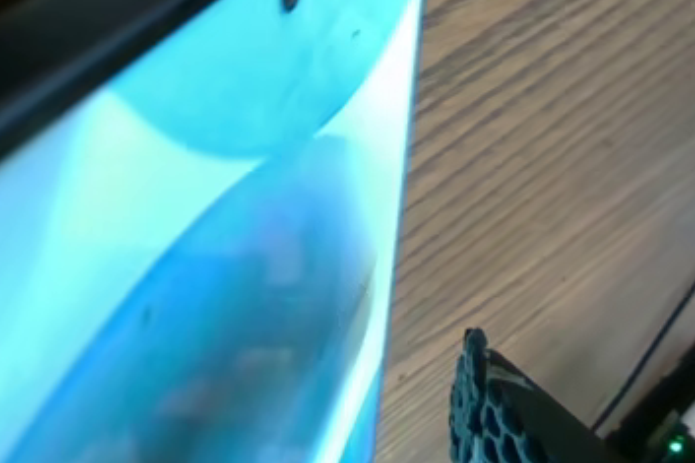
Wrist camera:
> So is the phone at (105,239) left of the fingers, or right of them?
Left, as far as I can tell.
